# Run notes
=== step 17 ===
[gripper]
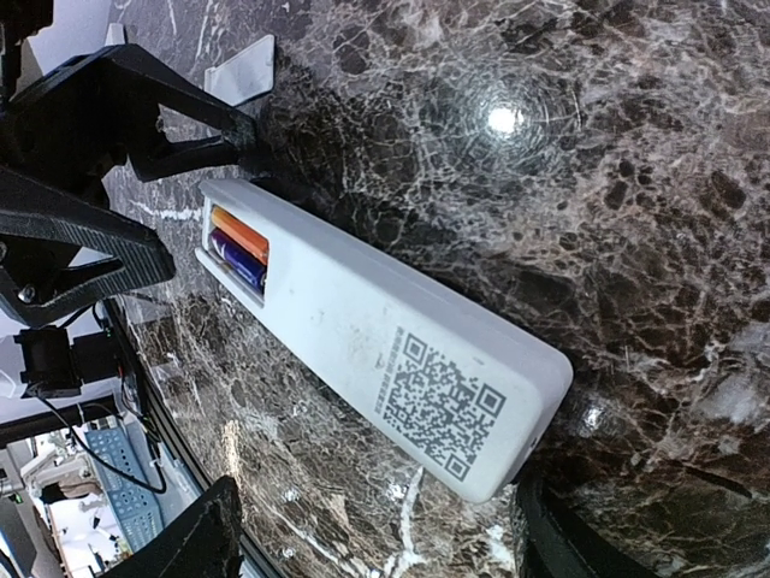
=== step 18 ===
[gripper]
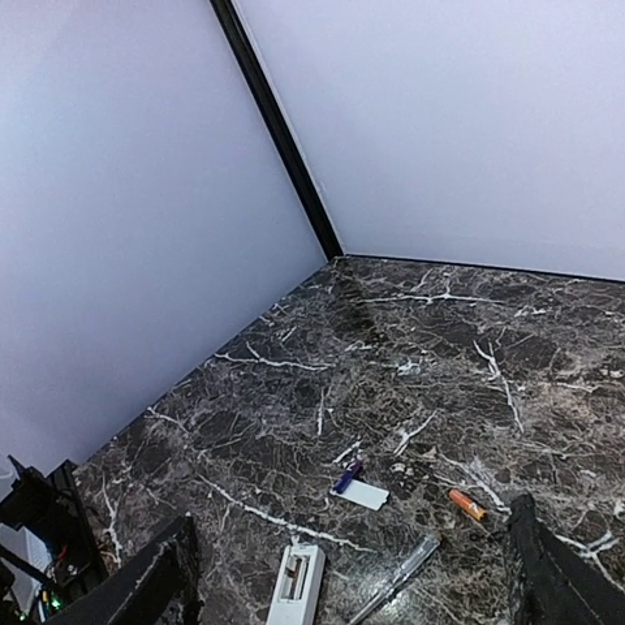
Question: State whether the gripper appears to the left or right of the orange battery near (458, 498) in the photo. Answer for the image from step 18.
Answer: left

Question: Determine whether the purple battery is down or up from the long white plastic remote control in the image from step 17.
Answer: up

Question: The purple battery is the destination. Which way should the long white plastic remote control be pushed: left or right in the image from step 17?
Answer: left

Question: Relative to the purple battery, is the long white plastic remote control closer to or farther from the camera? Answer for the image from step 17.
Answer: closer

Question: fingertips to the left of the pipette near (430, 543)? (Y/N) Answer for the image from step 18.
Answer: Y

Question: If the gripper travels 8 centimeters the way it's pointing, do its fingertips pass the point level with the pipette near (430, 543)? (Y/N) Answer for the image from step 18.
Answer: N

